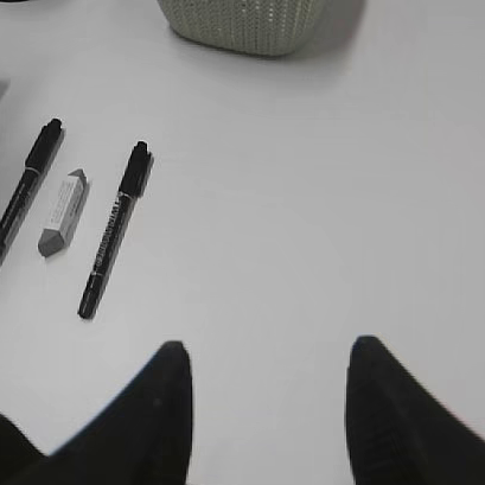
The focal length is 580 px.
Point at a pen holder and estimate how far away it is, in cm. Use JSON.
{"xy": [248, 26], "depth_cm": 45.3}
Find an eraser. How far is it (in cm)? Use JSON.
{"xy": [56, 237], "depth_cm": 36.9}
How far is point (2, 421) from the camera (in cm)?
32.1
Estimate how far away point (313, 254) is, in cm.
38.8
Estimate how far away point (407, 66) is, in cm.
48.9
